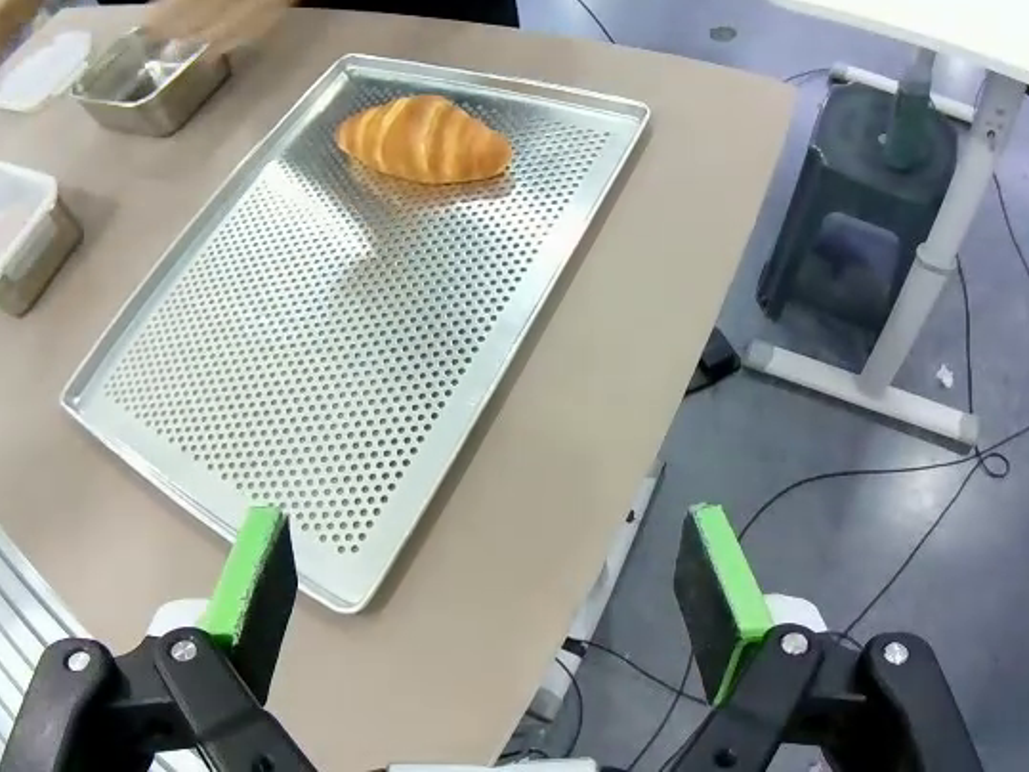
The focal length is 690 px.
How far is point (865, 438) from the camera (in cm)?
117.7
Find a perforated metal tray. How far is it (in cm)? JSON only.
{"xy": [346, 352], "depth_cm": 44.1}
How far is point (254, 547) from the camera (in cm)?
11.4
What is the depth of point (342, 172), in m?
0.536
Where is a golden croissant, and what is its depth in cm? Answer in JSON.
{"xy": [424, 138], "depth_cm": 47.7}
